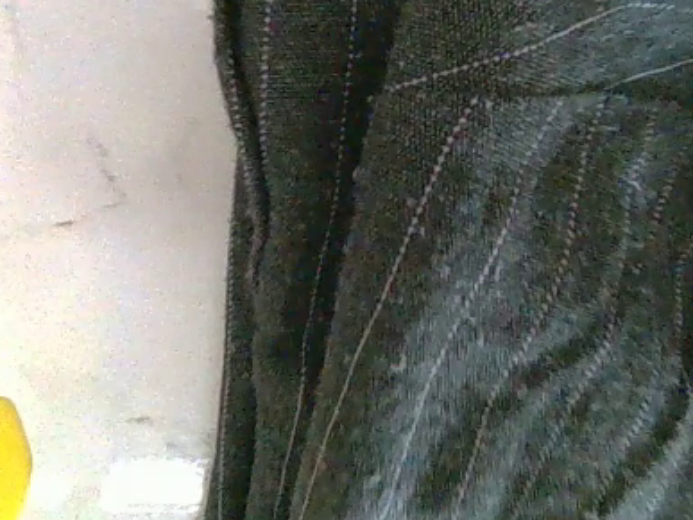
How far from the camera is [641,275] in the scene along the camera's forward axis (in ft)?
0.328

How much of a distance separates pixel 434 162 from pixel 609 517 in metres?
0.061

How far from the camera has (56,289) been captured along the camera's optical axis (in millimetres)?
121

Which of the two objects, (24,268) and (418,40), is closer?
(418,40)

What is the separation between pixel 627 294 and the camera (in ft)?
0.325

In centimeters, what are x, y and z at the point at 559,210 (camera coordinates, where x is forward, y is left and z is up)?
(9.1, -2.8, 0.7)

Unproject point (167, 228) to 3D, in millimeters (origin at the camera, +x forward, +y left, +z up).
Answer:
(122, 31, 6)

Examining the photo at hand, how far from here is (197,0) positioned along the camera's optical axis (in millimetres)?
114

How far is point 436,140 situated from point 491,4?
0.055 ft

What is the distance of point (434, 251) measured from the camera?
86mm

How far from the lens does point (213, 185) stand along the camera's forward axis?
0.121 m

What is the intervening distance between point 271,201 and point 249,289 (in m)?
0.019

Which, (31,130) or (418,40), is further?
(31,130)

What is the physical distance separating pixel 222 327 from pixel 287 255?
0.102 feet

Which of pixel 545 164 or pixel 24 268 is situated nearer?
pixel 545 164

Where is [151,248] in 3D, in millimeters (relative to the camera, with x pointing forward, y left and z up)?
(122, 34, 2)

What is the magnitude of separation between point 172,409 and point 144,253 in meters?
0.030

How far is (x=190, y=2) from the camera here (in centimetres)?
11.3

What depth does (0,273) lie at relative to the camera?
11.9 cm

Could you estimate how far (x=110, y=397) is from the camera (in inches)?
5.02
